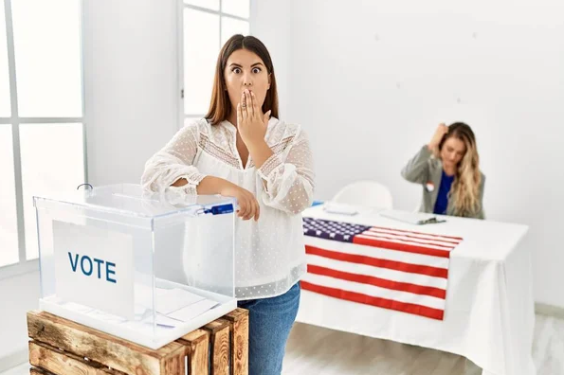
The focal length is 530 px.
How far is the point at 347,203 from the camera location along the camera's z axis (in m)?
3.79

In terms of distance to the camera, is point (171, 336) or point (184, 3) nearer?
point (171, 336)

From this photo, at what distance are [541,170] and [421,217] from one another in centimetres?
113

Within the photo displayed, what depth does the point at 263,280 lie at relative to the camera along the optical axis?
4.24 feet

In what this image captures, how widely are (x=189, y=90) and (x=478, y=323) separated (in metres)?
2.38

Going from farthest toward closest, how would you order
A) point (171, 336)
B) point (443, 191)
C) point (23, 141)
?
point (443, 191)
point (23, 141)
point (171, 336)

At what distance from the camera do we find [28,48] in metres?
2.65

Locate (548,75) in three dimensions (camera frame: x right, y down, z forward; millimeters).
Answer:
(1769, -746, 3496)

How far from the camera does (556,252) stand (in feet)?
11.7

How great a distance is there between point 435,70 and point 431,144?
825 millimetres

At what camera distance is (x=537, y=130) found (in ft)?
11.7

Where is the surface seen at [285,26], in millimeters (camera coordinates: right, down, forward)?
(32, -1384, 4508)

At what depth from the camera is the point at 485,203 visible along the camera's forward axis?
3821 mm

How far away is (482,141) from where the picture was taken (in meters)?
3.78

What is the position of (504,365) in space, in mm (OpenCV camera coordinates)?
(920, 734, 2175)

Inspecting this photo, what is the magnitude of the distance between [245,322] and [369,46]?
3508mm

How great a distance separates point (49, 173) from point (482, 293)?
2229 millimetres

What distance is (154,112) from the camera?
330 centimetres

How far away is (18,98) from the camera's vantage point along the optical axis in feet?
8.55

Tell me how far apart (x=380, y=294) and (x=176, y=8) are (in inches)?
85.8

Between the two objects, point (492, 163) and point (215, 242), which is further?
point (492, 163)

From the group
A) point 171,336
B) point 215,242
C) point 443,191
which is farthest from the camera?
point 443,191

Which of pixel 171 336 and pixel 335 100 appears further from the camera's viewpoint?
pixel 335 100
